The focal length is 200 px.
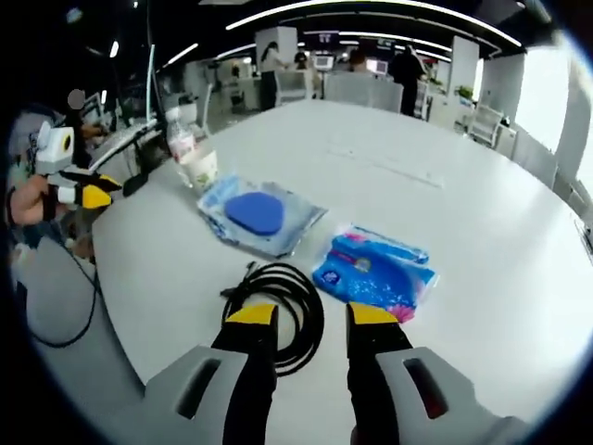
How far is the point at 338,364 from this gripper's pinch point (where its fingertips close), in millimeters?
95

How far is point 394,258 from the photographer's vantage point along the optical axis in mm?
209

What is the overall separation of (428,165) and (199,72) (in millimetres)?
4996

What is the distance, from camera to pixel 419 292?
180 millimetres

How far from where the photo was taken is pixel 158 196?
37.1 cm

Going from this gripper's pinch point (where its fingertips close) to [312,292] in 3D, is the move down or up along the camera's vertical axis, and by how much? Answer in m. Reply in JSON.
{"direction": "down", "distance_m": 0.025}

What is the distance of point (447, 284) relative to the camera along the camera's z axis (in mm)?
200

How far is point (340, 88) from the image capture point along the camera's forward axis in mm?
923

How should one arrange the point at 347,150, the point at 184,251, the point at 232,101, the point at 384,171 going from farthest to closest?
the point at 232,101
the point at 347,150
the point at 384,171
the point at 184,251

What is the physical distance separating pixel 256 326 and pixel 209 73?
5.105 metres

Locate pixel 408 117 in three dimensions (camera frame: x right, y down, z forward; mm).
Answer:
(488, -475, 757)

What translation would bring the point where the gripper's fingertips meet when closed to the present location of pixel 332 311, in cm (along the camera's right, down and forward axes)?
(1.8, 4.7, 6.8)

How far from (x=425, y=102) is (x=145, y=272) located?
10.364 ft

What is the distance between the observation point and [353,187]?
352 millimetres

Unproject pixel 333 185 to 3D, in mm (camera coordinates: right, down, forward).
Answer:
(51, -57, 356)

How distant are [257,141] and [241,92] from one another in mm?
3950

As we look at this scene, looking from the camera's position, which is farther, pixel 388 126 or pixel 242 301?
pixel 388 126

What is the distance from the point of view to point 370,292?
20.2cm

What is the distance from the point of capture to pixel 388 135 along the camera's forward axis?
1.797ft

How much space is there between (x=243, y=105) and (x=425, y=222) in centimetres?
442.6

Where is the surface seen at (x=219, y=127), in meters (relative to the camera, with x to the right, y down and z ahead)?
(-1.497, -1.556, 2.933)

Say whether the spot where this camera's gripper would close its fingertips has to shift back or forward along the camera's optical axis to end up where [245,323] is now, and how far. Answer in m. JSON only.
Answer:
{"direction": "back", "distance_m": 0.046}

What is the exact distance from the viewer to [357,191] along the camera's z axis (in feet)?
1.124

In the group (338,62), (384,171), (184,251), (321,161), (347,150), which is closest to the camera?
(184,251)

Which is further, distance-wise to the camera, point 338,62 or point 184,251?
point 338,62

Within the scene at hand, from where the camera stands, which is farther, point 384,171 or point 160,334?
point 384,171

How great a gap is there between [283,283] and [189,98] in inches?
194.54
